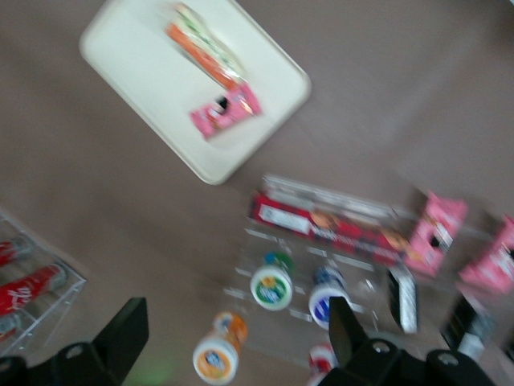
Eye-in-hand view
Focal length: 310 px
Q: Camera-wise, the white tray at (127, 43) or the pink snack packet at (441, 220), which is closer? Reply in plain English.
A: It looks like the pink snack packet is nearer.
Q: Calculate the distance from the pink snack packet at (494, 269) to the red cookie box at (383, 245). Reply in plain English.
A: It's about 18.5cm.
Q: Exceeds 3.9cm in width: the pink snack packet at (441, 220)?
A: Yes
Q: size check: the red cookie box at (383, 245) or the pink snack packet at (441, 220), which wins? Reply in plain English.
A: my pick is the red cookie box
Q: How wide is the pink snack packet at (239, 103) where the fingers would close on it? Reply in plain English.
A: I'd say 4.9cm.
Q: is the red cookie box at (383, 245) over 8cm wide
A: No
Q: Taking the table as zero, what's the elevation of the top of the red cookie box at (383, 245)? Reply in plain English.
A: Its top is 11.4cm up.
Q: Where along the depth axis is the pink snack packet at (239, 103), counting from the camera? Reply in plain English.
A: 52.9cm or so.
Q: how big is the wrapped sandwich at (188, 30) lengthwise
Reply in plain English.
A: About 16.6cm.
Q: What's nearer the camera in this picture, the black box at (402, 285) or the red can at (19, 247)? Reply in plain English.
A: The black box is nearer.
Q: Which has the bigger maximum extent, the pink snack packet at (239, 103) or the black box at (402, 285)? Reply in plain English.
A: Larger one: the pink snack packet.
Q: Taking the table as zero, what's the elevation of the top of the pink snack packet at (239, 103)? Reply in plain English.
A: It reaches 3.4cm.
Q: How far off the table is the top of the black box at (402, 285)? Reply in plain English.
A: Its top is 14.4cm up.
